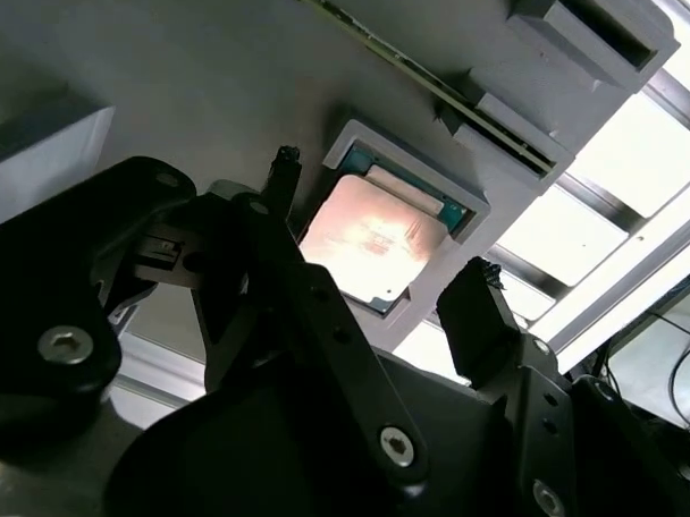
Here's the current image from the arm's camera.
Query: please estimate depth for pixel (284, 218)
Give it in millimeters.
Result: 114 mm
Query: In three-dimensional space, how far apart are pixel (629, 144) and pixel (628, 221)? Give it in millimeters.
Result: 34 mm
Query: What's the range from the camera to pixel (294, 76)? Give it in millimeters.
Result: 143 mm
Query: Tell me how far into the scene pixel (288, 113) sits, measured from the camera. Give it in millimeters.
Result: 149 mm
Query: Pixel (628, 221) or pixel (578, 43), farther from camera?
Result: pixel (628, 221)
